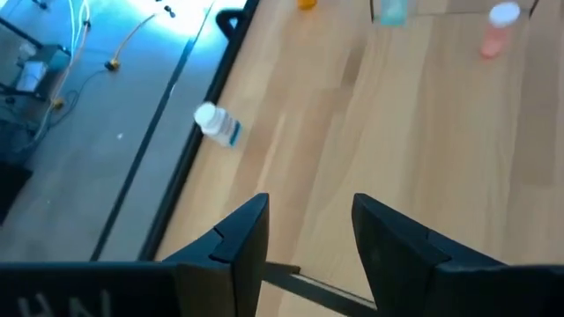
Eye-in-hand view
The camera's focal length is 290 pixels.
From the camera's view, which way should the gripper move to reach the white cap at (x=204, y=114): right or left?
(A) left (B) right
A
Were both items moved onto the same ray from the camera without changing their distances, which would be the occluded one, the white bottle at (x=220, y=127) or the pink bottle at (x=504, y=13)?
(A) the pink bottle (B) the white bottle
B
From the camera's view, which of the two is not the leftmost: the white cap at (x=204, y=114) or the pink bottle at (x=504, y=13)?
(A) the pink bottle (B) the white cap
A
If the white bottle at (x=220, y=127) slid into the pink bottle at (x=504, y=13), which way would the pink bottle at (x=504, y=13) get knocked from the camera's view, left or right?
(A) right (B) left
A
In a y-up frame laid over the photo, is the y component of the offset vector from the white cap at (x=204, y=114) toward the pink bottle at (x=504, y=13) positive or negative?
(A) positive (B) negative
A
